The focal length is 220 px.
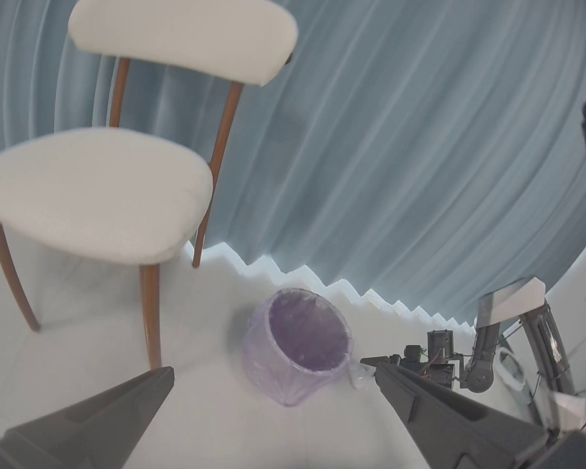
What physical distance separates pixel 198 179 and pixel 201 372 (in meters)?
0.477

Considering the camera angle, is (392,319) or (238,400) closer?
(238,400)

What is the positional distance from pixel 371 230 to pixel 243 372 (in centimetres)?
64.6

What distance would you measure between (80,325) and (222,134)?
24.51 inches

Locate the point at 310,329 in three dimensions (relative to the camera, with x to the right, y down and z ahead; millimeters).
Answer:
(49, 252, 543)

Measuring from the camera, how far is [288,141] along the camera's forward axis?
61.6 cm

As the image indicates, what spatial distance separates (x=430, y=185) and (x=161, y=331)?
41.60 inches

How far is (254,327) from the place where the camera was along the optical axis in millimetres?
448

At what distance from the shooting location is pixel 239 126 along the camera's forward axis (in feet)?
1.874

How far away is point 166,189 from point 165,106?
15.30 inches

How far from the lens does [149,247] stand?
0.198 meters

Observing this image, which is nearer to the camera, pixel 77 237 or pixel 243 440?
pixel 77 237

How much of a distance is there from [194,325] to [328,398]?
0.477 metres

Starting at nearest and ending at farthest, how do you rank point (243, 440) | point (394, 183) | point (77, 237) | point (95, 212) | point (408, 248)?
point (77, 237) → point (95, 212) → point (243, 440) → point (394, 183) → point (408, 248)

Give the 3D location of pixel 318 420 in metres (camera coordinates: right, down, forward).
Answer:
(0.086, 0.528, 0.491)

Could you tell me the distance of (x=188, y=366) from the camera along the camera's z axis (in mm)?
462

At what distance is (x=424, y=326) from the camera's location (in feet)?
3.730

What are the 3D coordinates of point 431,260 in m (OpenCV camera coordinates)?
(0.653, 0.108, 0.933)

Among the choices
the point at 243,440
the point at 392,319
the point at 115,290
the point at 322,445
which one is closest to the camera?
the point at 243,440

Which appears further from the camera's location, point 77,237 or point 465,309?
point 465,309

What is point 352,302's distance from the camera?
1.016m

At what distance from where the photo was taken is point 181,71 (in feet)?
1.508

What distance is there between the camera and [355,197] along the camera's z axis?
80.7 cm
